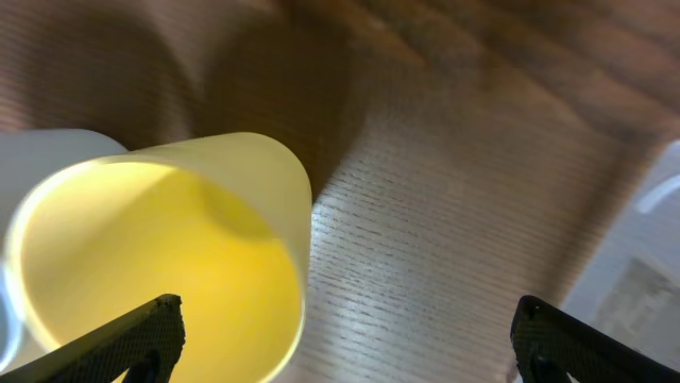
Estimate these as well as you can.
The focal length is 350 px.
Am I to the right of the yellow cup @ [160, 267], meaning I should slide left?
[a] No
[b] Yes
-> b
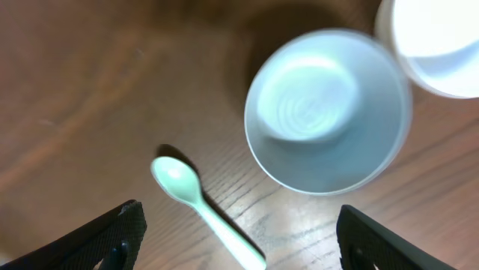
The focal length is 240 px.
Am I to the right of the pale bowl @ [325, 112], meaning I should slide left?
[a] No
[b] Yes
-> a
